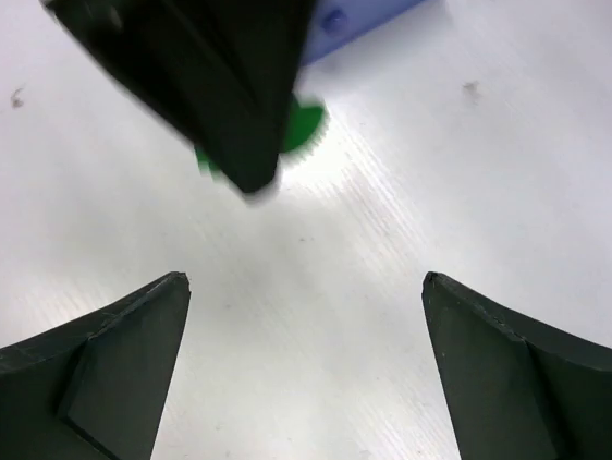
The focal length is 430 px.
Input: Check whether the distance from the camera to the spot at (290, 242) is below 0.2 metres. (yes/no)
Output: No
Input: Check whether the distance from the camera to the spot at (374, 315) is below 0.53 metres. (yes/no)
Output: Yes
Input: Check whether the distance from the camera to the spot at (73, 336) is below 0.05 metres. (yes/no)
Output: No
